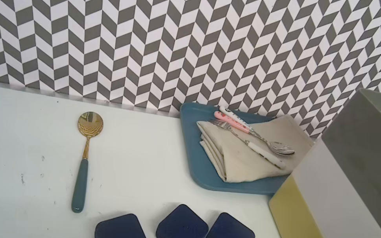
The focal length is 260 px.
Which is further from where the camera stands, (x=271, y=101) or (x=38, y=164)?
(x=271, y=101)

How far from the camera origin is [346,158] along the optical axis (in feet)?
1.057

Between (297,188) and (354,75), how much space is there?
31.6 centimetres

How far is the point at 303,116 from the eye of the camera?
2.069ft

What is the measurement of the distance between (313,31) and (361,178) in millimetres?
290

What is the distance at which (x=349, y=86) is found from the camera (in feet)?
1.945

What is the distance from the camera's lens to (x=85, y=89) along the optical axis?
0.500 m

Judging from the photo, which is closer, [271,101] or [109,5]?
[109,5]

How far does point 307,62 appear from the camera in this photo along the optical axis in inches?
21.29

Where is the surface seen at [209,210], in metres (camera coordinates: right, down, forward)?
(0.031, 0.139, 0.407)

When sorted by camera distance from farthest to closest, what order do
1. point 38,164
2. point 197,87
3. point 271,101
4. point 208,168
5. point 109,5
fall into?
point 271,101 → point 197,87 → point 208,168 → point 109,5 → point 38,164

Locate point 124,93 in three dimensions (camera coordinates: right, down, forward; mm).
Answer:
(-127, -41, 520)

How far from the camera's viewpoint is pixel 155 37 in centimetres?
46.9

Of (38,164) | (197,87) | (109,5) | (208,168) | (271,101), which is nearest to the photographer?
(38,164)

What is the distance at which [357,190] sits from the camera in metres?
0.301

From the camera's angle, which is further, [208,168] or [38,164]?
[208,168]

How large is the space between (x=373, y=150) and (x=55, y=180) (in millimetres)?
398

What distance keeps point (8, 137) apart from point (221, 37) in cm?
37.9

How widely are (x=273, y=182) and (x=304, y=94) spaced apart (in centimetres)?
20.5

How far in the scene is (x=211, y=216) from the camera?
0.399 m

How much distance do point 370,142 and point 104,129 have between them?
0.391 meters

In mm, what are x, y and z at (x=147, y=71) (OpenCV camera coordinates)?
(-79, -78, 501)

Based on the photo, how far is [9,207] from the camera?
1.018ft
